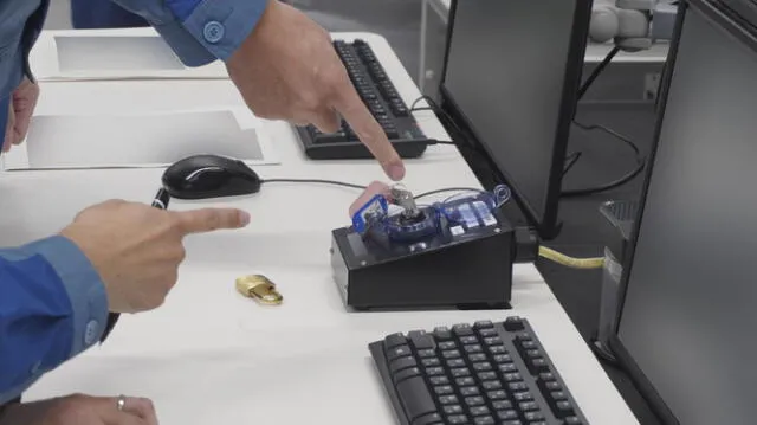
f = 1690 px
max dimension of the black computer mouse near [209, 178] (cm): 11
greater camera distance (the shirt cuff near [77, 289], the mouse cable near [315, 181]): mouse cable
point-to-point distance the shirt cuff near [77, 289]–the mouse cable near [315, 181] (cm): 55
